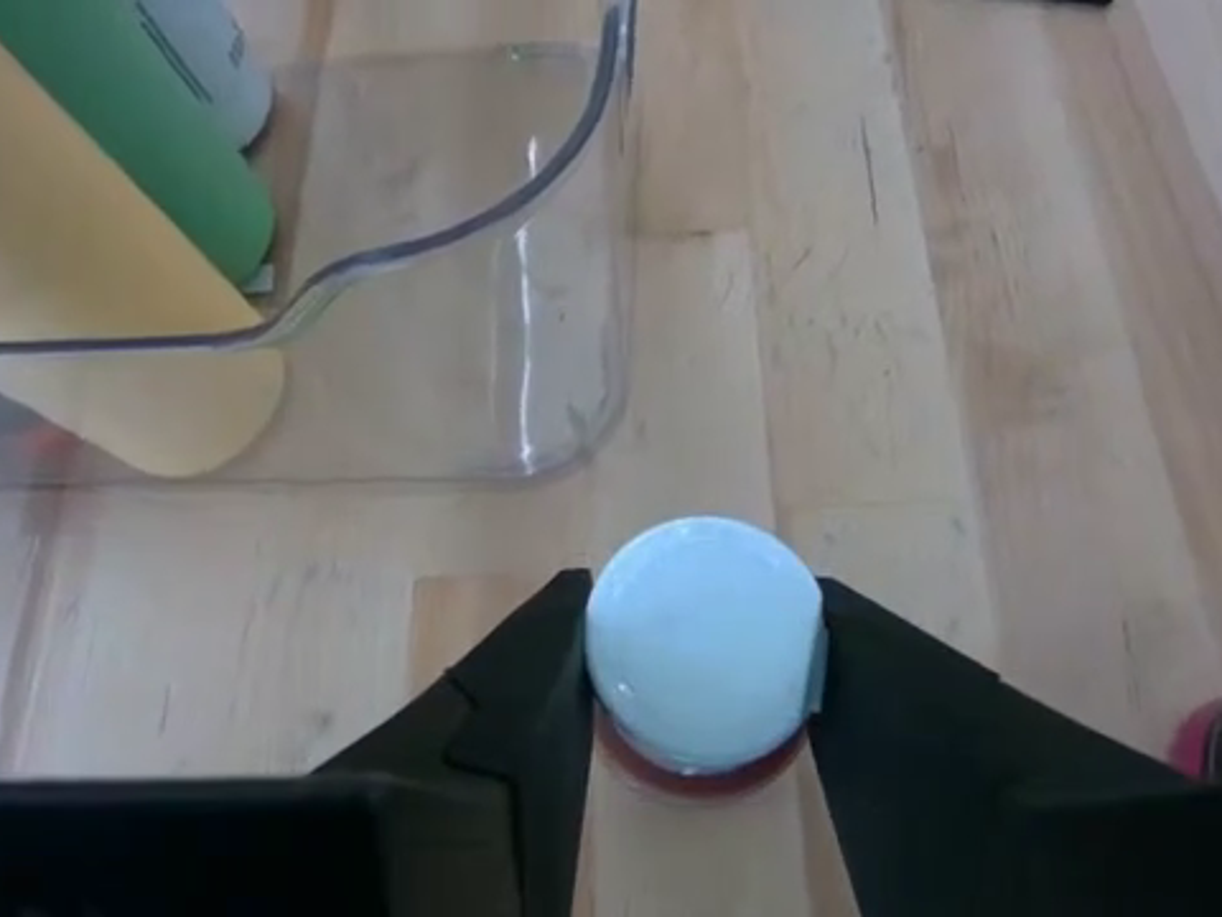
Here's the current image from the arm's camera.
Between the green bottle @ <72, 39> and the white cap @ <706, 597>, the one that comes first in depth is the white cap.
The physical width of the white cap @ <706, 597> comes out to 25 mm.
The real-world distance between the white cap @ <706, 597> and the green bottle @ <72, 39> is approximately 173 mm.
